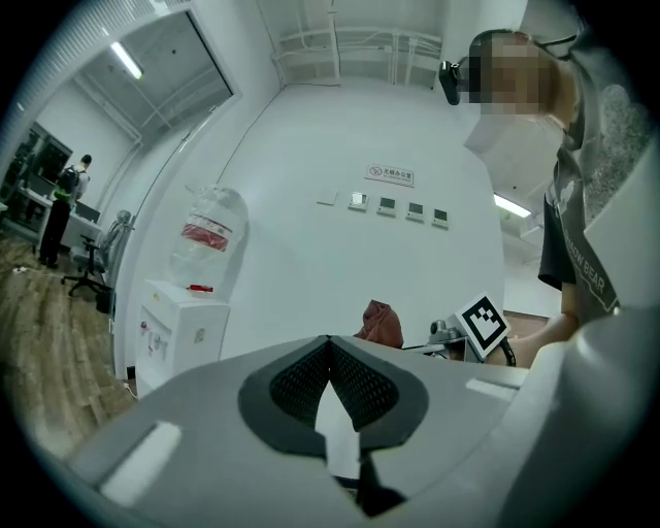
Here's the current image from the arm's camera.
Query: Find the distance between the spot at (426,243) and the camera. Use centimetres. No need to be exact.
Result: approx. 63 cm
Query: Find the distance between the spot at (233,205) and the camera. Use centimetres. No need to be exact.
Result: approx. 57 cm
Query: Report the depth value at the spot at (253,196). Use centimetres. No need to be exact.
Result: approx. 79 cm
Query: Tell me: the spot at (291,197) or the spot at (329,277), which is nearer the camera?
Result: the spot at (329,277)
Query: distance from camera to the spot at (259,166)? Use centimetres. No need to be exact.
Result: approx. 85 cm
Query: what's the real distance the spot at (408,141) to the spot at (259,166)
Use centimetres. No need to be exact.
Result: approx. 97 cm
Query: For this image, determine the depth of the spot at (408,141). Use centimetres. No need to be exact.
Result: approx. 79 cm
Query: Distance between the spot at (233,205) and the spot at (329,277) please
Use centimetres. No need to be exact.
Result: approx. 51 cm
